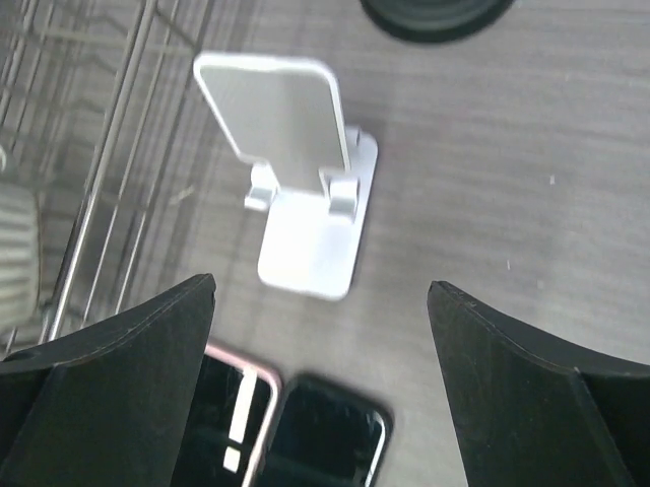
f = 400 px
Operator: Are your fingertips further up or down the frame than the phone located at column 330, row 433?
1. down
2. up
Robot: 2
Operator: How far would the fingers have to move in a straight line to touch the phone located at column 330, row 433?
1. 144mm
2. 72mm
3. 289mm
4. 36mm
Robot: 1
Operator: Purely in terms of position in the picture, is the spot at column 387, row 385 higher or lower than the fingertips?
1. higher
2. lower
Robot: 2
